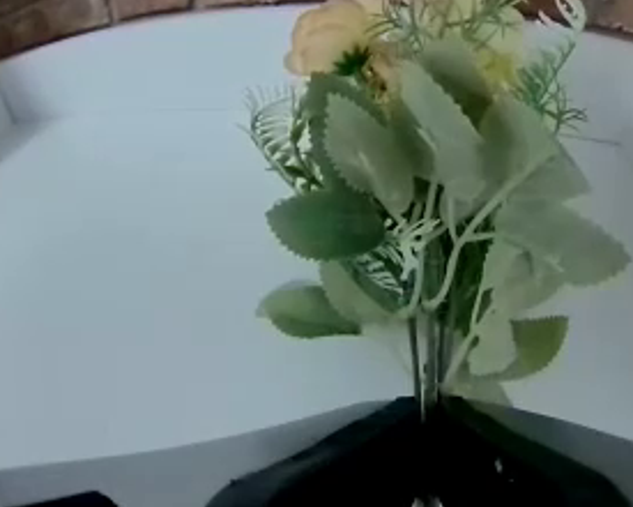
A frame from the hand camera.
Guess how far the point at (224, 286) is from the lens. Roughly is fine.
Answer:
0.18 metres
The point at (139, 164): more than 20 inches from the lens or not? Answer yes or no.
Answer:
no
